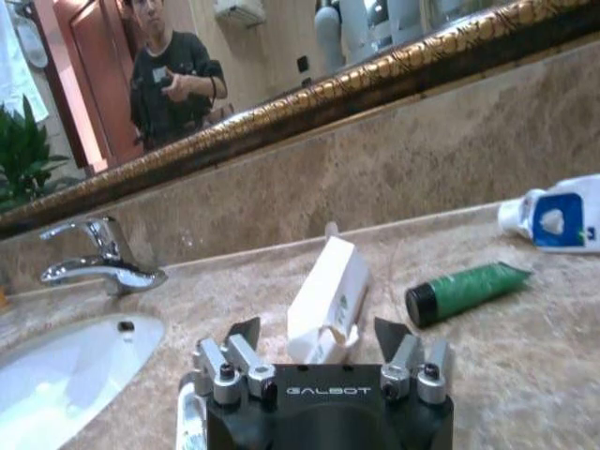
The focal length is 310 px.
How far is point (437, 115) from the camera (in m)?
0.404
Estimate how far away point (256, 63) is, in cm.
275.5
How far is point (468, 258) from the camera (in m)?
0.319
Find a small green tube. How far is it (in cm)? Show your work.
Location: (436, 300)
Edges: (407, 311), (515, 268)
Size in pixels = √((515 − 407)² + (311 − 268)²) = 116 px
Real size ≈ 9.4 cm
Depth = focal length × real size ÷ size in pixels = 310 × 9.4 ÷ 116 = 25.1 cm
